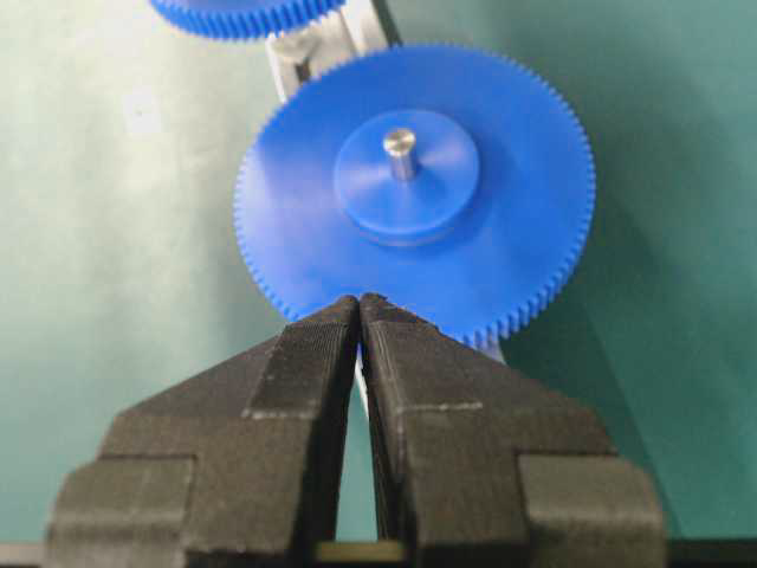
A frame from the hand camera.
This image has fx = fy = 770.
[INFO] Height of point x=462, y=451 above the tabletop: 25.3 cm
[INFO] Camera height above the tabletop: 31.5 cm
